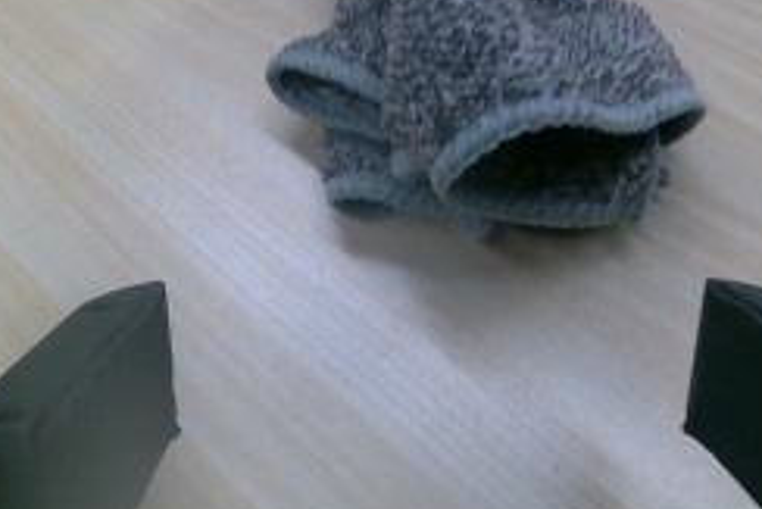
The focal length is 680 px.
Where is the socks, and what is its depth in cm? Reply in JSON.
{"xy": [491, 45], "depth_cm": 11.0}
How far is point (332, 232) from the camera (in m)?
0.164
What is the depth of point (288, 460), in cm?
13.9
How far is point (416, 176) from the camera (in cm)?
14.6
